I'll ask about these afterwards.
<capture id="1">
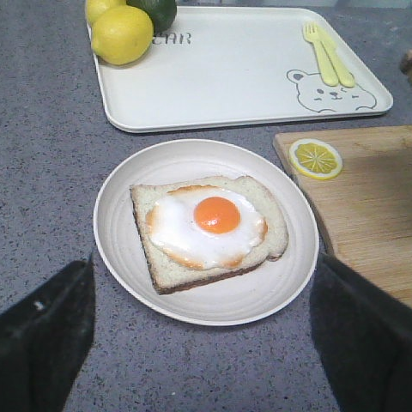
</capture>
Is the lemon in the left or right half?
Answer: right
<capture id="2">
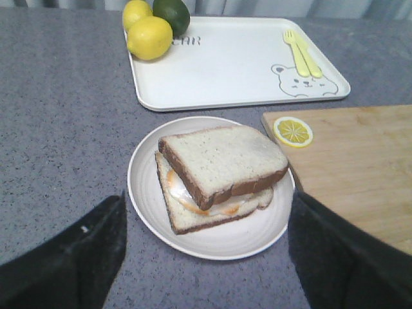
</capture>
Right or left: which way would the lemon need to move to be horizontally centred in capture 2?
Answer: left
